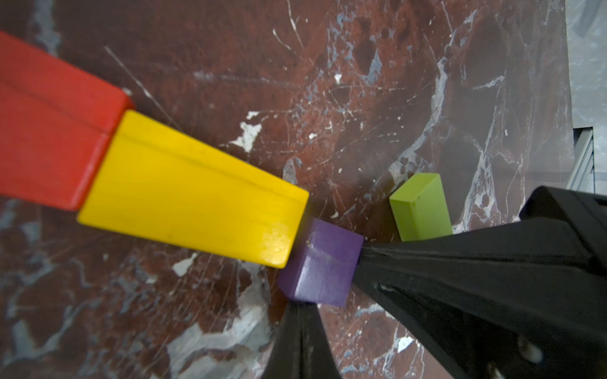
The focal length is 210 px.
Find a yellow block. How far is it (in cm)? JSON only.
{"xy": [190, 196], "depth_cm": 6.2}
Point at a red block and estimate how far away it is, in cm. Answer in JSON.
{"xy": [49, 121], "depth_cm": 4.7}
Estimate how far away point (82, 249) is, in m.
0.062
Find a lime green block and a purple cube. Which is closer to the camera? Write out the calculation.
Lime green block: at (418, 209), depth: about 11.6 cm
Purple cube: at (321, 262), depth: about 8.5 cm
Comparison: 8.5 < 11.6
Closer to the camera: purple cube
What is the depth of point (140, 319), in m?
0.070
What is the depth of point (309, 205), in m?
0.099
